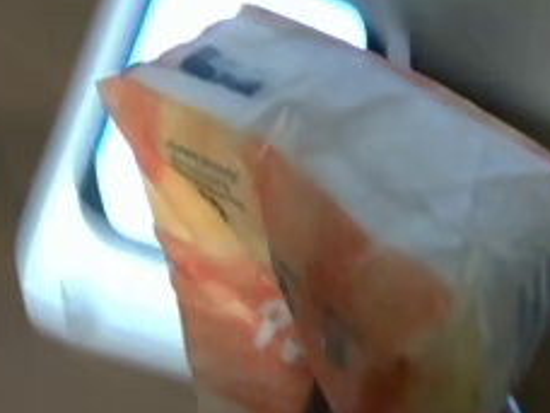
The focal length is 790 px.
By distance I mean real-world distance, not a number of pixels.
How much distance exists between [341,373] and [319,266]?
0.010 metres

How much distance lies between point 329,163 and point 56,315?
0.629 feet

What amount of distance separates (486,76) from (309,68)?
9.88 inches

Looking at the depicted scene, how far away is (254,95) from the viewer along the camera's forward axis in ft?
0.276

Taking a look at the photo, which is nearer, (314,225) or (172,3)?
(314,225)

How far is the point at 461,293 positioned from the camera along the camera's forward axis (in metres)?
0.063

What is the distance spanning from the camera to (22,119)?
0.299m

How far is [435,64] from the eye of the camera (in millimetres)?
327

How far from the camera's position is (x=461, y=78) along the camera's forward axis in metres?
0.329

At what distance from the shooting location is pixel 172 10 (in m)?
0.226

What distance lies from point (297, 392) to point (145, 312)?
5.72 inches

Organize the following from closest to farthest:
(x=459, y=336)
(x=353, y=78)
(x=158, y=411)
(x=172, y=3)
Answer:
1. (x=459, y=336)
2. (x=353, y=78)
3. (x=172, y=3)
4. (x=158, y=411)

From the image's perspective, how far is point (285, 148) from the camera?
0.252ft

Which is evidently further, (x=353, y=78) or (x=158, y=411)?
(x=158, y=411)

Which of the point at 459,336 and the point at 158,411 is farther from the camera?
the point at 158,411

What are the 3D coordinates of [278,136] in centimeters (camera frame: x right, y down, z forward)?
(0.1, -0.7, 7.9)

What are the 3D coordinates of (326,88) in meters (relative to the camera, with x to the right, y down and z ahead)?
(0.006, -0.013, 0.084)

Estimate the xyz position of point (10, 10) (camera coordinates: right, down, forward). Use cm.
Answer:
(-9.9, -7.5, 30.9)

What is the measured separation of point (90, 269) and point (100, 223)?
1.4 centimetres

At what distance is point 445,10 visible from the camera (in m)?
0.291

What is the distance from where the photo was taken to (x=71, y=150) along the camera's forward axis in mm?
227

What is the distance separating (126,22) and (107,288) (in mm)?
75

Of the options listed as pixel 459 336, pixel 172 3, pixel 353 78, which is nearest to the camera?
pixel 459 336
